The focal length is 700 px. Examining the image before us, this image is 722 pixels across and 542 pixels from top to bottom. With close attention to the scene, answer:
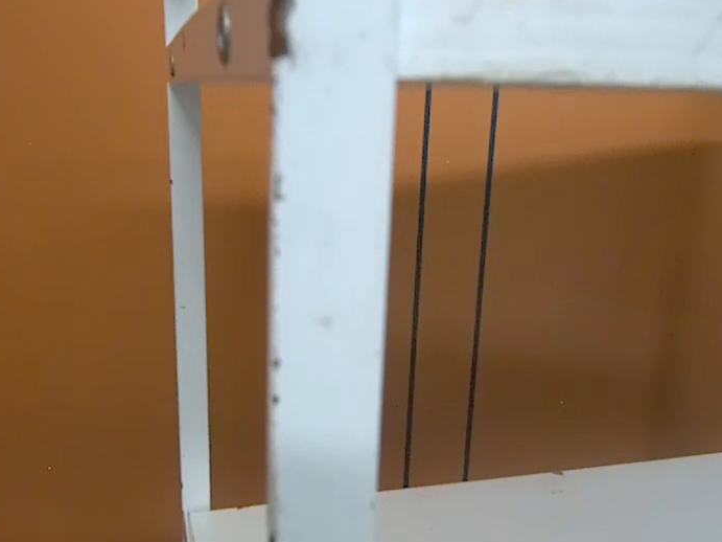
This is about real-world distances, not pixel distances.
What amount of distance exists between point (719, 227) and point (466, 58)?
377 mm

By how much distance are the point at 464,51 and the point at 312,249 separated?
0.023 meters

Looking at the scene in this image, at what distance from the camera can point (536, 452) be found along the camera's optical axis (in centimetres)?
42.4

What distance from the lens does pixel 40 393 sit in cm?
40.2

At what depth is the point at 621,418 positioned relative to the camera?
42.1 cm

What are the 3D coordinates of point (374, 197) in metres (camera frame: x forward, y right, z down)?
(0.068, 0.001, -0.006)

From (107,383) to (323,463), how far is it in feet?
1.193

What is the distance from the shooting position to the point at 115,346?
1.306ft

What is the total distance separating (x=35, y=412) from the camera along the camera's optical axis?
0.404 meters

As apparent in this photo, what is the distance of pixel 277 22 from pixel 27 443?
413 mm

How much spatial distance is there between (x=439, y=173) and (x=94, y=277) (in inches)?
7.85

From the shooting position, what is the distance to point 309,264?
6.8 centimetres

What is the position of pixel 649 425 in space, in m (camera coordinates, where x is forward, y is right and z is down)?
(0.423, 0.167, 0.085)

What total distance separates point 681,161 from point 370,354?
0.366 metres

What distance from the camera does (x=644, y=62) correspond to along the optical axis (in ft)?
0.246

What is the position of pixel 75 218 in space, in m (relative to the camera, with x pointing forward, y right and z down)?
(0.382, -0.159, -0.027)

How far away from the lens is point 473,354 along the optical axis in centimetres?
40.9

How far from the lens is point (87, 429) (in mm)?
408
